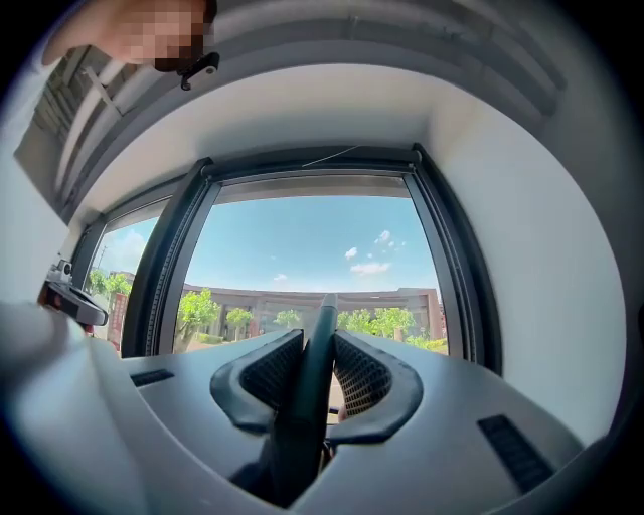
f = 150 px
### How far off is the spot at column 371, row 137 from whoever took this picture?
48.3 cm

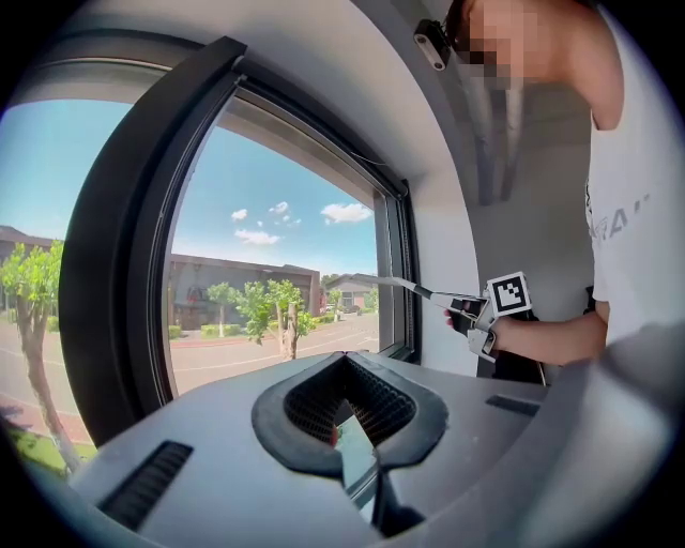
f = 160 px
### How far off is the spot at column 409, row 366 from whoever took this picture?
8.1 cm

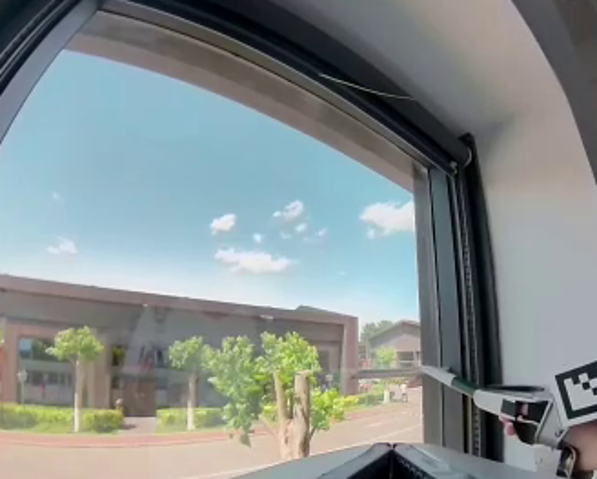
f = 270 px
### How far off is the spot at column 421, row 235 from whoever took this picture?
63.8 cm

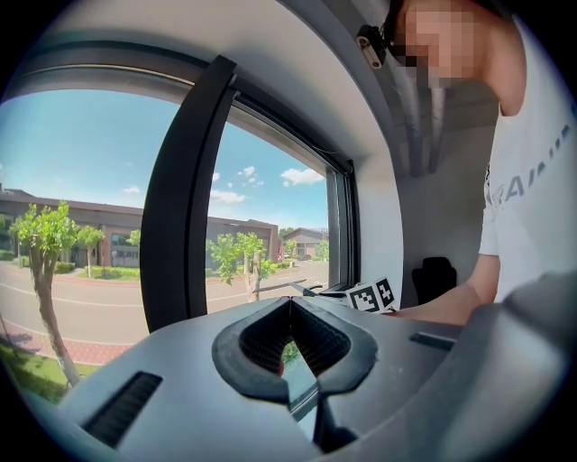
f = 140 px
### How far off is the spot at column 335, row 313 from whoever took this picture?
7.5 cm

